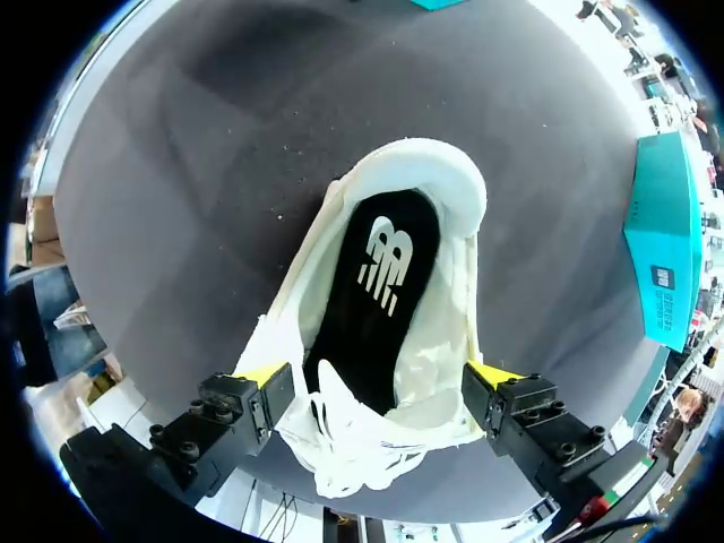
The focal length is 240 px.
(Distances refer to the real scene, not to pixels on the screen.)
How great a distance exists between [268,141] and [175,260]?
14.2 centimetres

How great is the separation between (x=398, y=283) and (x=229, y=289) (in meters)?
0.15

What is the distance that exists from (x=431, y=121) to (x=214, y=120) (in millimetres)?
205

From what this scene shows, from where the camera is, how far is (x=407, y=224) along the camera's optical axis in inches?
5.60

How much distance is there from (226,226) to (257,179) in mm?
48

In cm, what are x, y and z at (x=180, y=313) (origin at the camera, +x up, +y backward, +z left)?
(-3.6, -17.7, 19.9)

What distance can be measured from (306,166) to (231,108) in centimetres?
11.0

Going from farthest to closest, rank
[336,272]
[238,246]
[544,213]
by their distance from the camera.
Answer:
[544,213], [238,246], [336,272]

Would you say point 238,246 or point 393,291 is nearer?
point 393,291

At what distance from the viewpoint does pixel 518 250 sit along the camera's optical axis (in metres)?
0.20

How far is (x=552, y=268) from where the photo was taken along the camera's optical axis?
0.21 m

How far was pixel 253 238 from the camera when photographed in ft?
0.57

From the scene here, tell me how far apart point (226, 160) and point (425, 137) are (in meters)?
0.17

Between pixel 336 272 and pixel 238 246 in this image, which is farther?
pixel 238 246

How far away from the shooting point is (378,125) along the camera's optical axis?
16.8 cm

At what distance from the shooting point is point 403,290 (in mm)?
151

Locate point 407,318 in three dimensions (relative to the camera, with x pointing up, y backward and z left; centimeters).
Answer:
(-2.6, -15.5, -2.0)

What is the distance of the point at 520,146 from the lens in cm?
18.1

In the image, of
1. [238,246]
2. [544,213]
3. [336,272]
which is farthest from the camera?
[544,213]

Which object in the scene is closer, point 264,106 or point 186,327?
point 264,106

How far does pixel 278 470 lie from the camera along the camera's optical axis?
0.22 meters

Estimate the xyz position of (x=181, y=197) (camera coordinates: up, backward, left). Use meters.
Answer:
(0.077, -0.159, 0.187)

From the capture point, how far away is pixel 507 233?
0.20m
